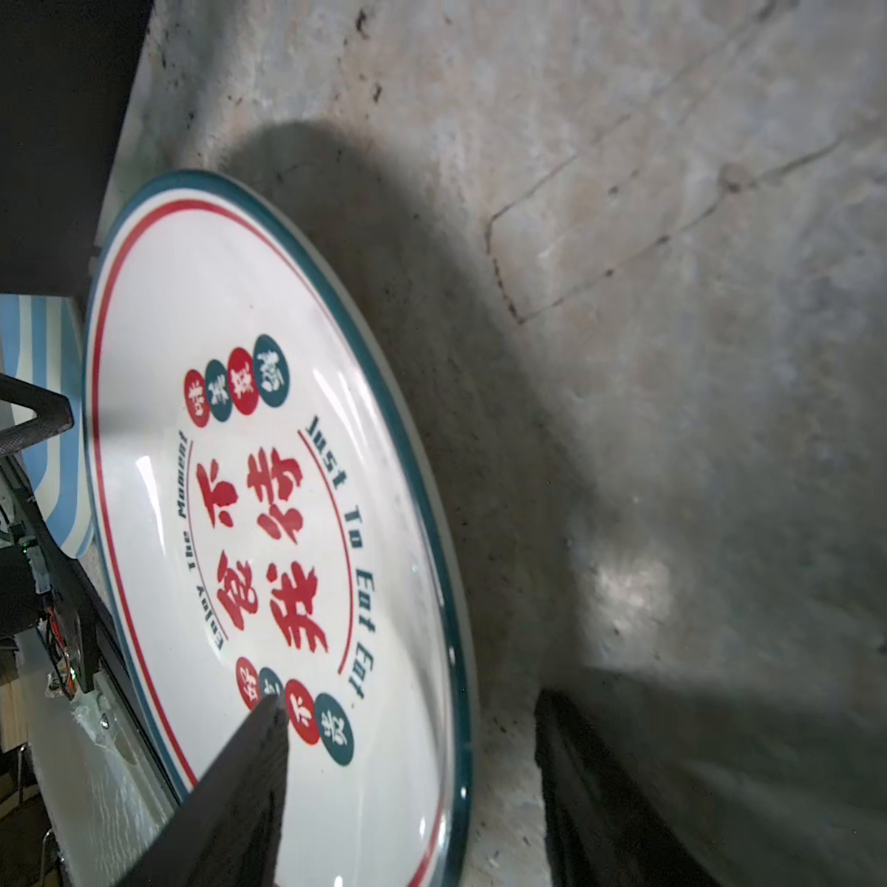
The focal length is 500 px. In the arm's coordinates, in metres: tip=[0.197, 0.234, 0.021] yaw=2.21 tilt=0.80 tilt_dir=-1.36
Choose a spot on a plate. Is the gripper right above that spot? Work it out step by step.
Plate: at (268, 512)
Spot straight below the gripper: (431, 702)
Error right in the picture ≈ -0.067 m
Error up in the picture ≈ 0.022 m
Picture right, in the arm's axes = (cos(yaw), sin(yaw)) = (cos(2.21), sin(2.21)) = (-0.597, 0.803)
Picture up, in the arm's axes = (-sin(yaw), cos(yaw)) = (-0.803, -0.597)
Move = error right × picture right + error up × picture up = -0.067 × (-0.597, 0.803) + 0.022 × (-0.803, -0.597) = (0.022, -0.067) m
New position = tip + move = (0.197, 0.234) + (0.022, -0.067) = (0.219, 0.167) m
Distance to move = √(0.022² + (-0.067)²) = 0.071 m
Lined up (within 0.02 m)? 0.071 ≥ 0.02, so no
